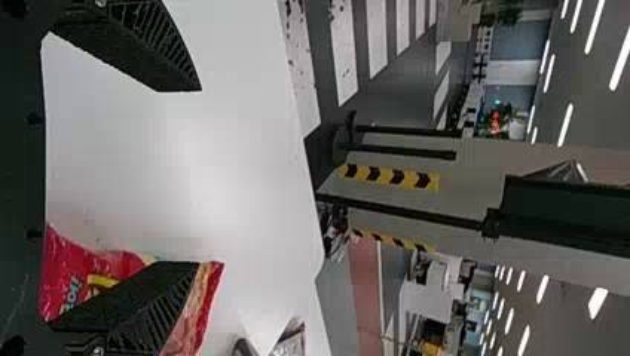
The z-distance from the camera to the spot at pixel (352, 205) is 1.762m.
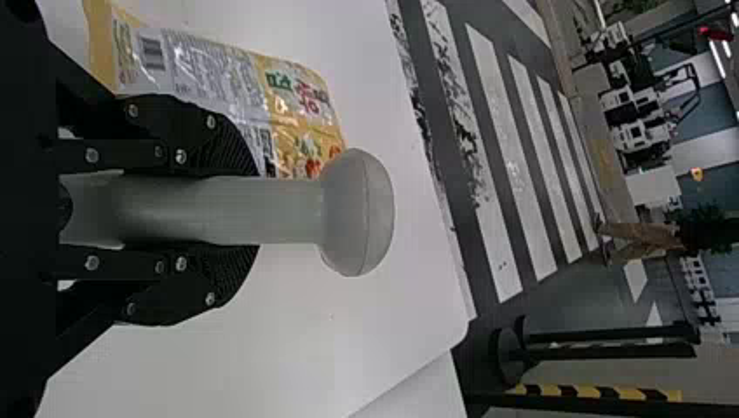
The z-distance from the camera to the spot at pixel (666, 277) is 9.411m.
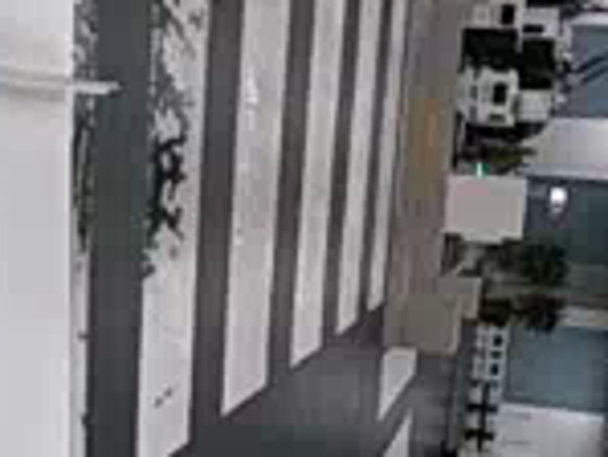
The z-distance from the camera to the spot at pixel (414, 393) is 9.080m.
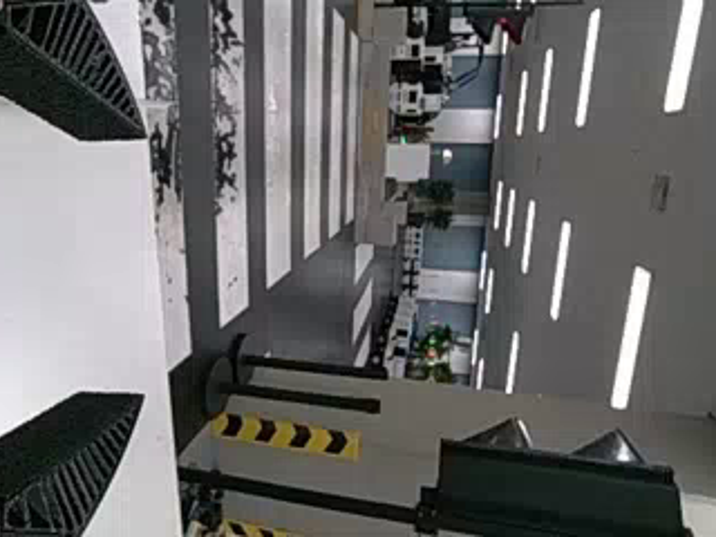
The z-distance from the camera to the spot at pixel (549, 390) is 6.427m.
